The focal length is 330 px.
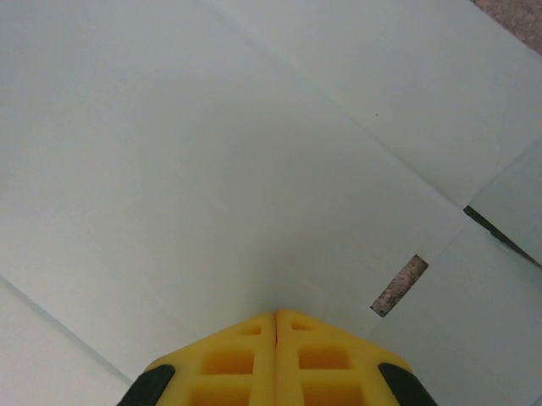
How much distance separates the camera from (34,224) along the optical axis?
9.9cm

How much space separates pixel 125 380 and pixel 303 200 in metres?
0.078

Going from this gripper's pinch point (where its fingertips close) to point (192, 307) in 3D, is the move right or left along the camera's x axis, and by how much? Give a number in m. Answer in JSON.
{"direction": "left", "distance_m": 0.025}

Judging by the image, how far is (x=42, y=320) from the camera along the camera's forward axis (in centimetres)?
10.1

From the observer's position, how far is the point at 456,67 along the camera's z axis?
9.3 centimetres

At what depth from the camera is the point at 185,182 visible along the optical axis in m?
0.097

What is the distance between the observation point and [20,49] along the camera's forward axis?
9.6cm

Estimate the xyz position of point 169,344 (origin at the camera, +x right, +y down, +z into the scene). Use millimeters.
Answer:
(-31, 43, 100)

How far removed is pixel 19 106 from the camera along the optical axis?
9.7 cm

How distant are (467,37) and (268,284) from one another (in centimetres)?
9.1

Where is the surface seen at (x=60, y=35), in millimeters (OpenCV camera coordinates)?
(-62, -49, 96)

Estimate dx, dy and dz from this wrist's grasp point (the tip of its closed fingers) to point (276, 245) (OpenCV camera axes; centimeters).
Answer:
(0.0, -2.3, 0.4)

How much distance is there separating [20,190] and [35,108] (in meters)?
0.025

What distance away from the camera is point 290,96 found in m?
0.095

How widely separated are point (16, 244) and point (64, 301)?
0.023m

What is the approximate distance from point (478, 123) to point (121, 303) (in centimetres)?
11.8

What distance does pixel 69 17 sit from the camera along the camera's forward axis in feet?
0.313

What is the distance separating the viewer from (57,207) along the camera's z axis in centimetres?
9.9

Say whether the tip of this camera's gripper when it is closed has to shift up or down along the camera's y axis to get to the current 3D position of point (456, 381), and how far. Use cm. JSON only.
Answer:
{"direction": "down", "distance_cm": 1.8}

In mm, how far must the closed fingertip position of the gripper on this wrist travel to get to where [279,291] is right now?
11

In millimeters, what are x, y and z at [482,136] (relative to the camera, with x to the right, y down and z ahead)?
(60, -19, 94)

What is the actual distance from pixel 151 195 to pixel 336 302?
6.4 cm
